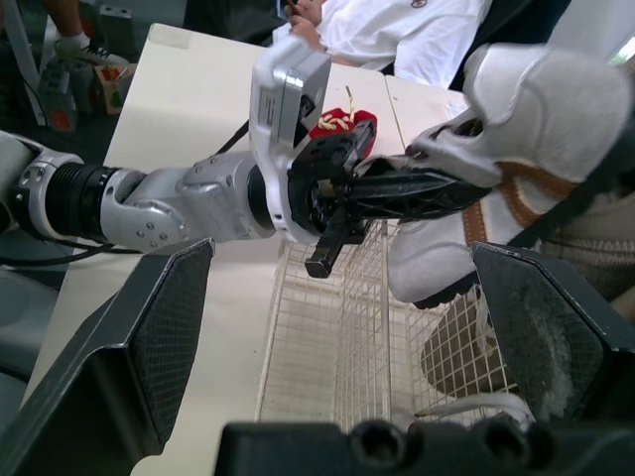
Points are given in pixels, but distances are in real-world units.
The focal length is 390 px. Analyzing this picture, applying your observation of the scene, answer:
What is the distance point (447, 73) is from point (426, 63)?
0.175 ft

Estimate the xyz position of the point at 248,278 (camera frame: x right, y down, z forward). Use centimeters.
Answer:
(-6.7, 3.6, 35.7)

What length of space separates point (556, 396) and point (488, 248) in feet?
0.12

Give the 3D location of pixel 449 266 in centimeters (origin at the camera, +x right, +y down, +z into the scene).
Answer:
(6.9, 1.5, 20.9)

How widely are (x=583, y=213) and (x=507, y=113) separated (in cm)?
6.4

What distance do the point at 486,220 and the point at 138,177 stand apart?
226 mm

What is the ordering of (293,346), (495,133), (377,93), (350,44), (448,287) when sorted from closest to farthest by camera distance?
(495,133), (448,287), (293,346), (377,93), (350,44)

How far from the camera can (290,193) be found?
0.21 metres

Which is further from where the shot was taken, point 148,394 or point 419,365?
point 419,365

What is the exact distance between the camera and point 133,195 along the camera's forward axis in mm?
254

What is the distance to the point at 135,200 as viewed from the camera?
250 mm

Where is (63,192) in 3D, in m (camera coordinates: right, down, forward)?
(-0.169, -0.030, 0.250)

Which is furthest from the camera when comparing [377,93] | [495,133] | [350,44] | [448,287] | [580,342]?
[350,44]

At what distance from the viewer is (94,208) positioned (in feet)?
0.83

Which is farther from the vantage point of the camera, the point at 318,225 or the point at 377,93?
the point at 377,93

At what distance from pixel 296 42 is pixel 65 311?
0.26 metres

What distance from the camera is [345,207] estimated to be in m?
0.22

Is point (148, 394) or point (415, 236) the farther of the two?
point (415, 236)

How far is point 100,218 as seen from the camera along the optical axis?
0.25m

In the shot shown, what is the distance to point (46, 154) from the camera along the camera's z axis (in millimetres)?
265

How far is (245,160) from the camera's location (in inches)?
9.29

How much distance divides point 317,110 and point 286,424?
7.48 inches

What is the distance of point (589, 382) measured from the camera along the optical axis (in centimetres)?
6.2
